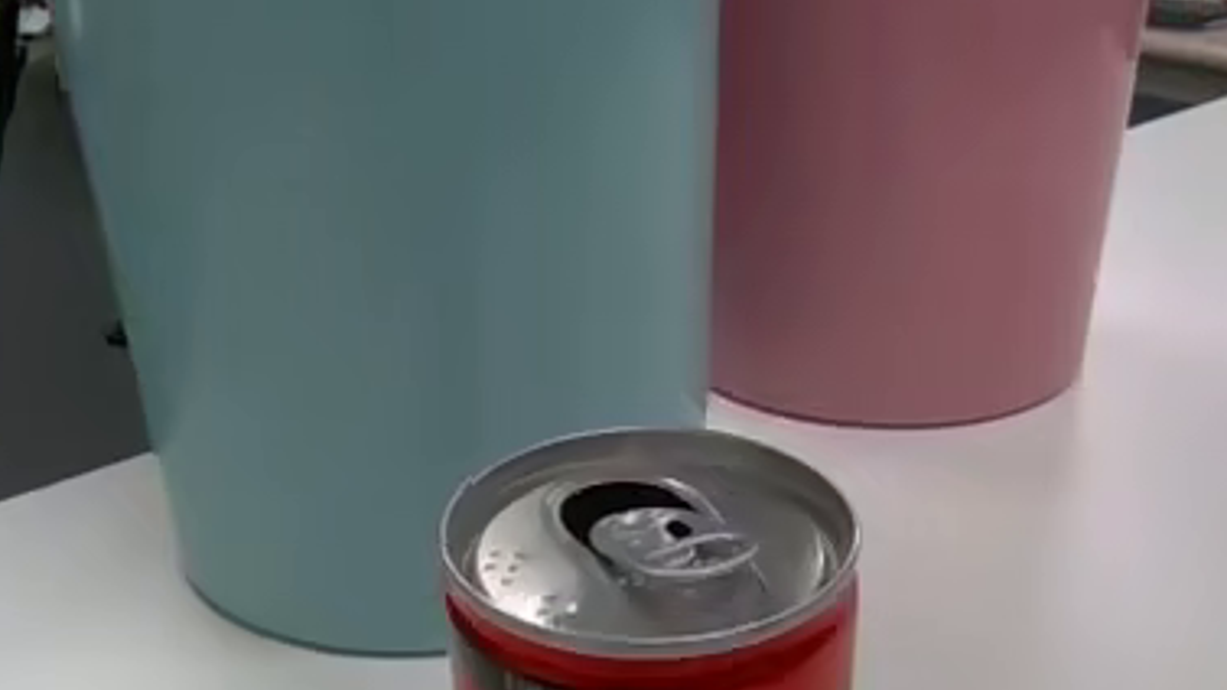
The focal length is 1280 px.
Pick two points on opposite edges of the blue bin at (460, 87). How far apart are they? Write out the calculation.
Actual span ~ 13.9 cm
Edges: (67, 69), (714, 99)
Span in the image = sqrt((714 - 67)**2 + (99 - 69)**2) = 648 px
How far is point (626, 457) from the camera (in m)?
0.180
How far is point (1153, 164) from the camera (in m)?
0.671
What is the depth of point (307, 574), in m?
0.302
